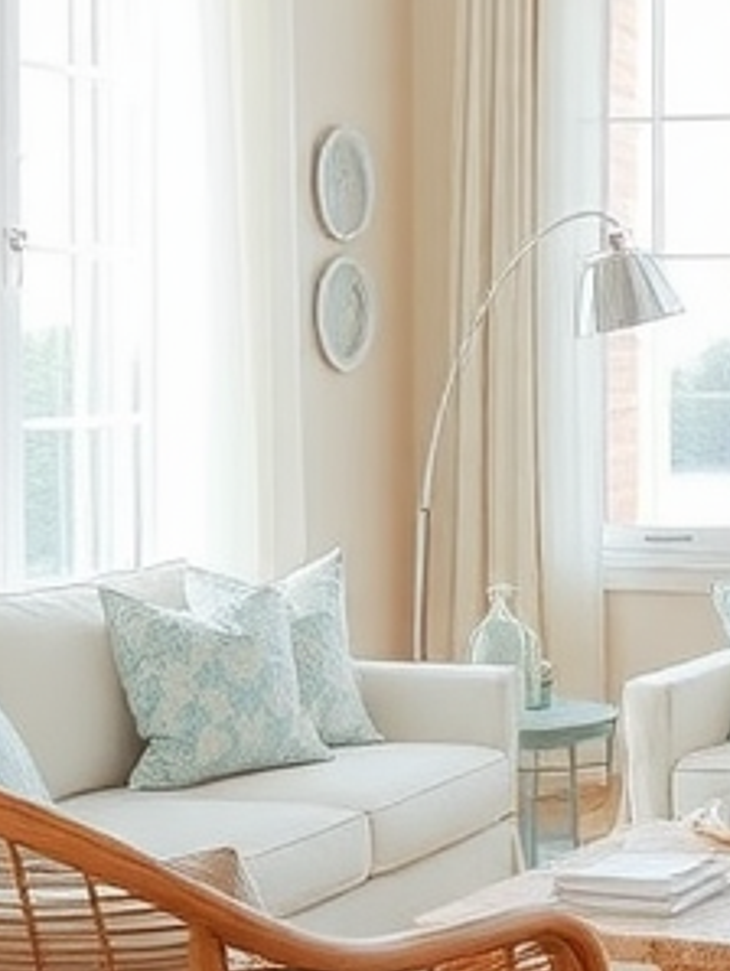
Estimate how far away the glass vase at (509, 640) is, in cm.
619.5
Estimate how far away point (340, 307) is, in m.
7.391
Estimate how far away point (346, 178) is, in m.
7.371
